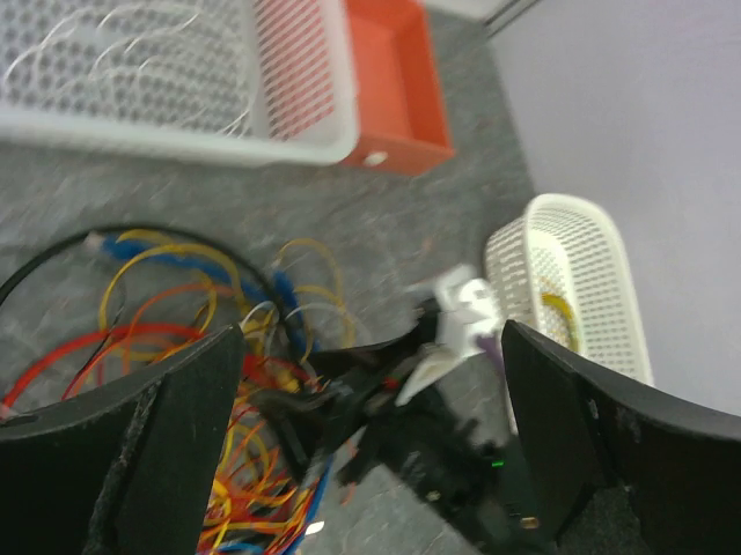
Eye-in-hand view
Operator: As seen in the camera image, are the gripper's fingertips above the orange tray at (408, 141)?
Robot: no
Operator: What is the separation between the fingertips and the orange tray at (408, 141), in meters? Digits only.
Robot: 0.340
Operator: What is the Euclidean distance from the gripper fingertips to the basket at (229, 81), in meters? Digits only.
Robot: 0.361
